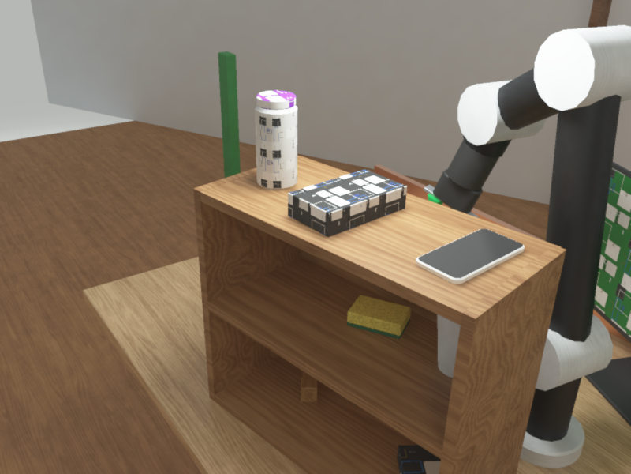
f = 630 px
The straight-line distance between pixel (497, 469) and the sponge at (378, 317) is 284mm.
The straight-line distance between the box at (346, 201) and the phone at (469, 256) is 185mm.
The straight-line distance between pixel (545, 388) and the jar at (276, 140) is 571mm.
